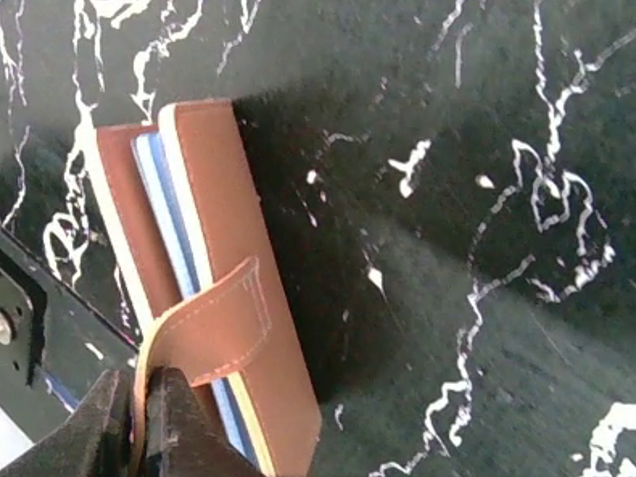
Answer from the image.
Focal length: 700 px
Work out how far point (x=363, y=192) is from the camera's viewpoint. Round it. ~20 centimeters
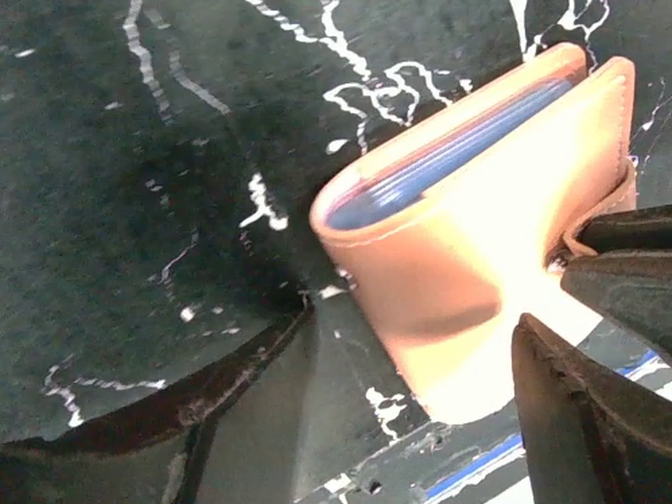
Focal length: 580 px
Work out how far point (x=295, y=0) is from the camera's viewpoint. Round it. ~10 centimeters
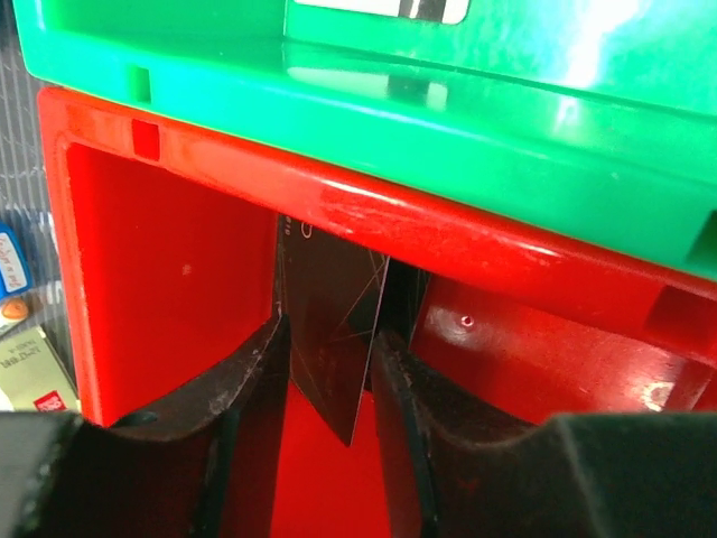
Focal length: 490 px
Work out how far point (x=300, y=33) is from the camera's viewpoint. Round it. ~15 centimeters
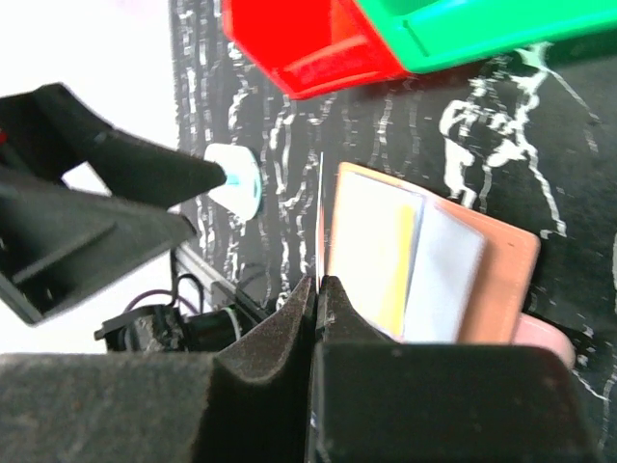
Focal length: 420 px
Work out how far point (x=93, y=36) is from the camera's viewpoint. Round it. ~64 centimeters
